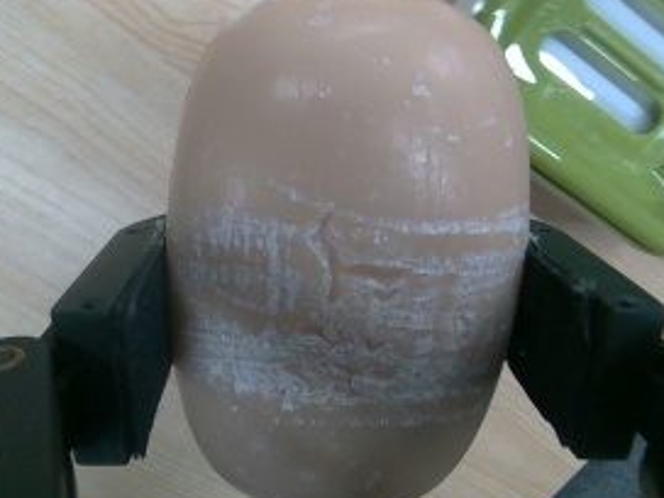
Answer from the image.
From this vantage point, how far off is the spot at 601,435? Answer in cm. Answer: The camera is 7.6 centimetres from the spot at 601,435.
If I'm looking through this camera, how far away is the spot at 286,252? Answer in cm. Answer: About 7.2 centimetres from the camera.
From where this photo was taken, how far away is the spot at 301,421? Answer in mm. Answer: 80 millimetres, roughly.
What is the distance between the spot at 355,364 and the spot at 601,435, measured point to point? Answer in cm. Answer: Roughly 3.6 centimetres in a straight line.
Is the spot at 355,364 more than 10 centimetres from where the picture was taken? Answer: No
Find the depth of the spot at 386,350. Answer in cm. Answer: Estimated at 7.7 centimetres.
